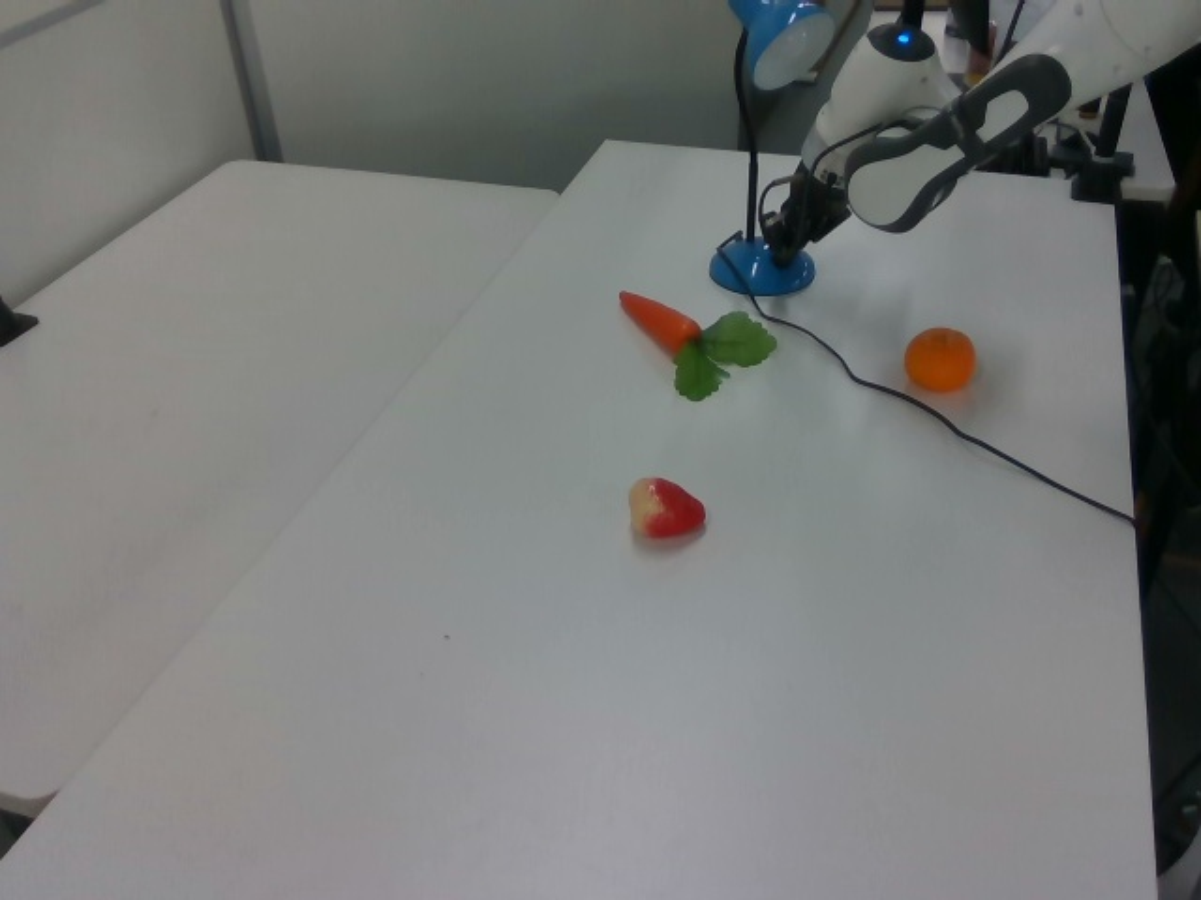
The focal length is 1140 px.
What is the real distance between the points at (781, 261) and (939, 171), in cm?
36.7
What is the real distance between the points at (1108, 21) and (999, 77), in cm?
9.6
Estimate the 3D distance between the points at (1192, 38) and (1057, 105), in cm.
11.4
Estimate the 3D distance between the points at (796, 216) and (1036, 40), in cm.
39.4
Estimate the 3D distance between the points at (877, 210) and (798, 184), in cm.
19.6
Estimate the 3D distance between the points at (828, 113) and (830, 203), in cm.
11.5
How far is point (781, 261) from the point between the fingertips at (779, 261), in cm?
1.8
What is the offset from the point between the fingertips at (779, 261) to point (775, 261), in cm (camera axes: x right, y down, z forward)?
-0.8, 0.3, -1.9
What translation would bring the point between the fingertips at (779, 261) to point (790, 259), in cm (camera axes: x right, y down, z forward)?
1.2, 0.0, -1.7
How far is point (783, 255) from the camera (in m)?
1.445
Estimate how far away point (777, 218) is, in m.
1.368
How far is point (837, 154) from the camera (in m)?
1.254
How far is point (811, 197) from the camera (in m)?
1.323
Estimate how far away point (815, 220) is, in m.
1.391
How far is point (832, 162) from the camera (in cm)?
126.5
